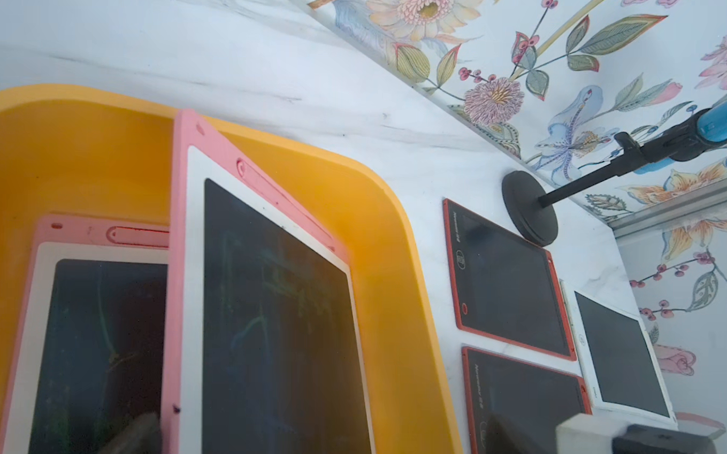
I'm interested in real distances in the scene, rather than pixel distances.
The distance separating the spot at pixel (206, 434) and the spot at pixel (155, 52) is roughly 265 mm.
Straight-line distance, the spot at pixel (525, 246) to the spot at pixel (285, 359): 426 mm.
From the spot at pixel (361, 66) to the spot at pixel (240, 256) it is 343 mm.
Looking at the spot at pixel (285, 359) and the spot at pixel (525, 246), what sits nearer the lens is the spot at pixel (285, 359).
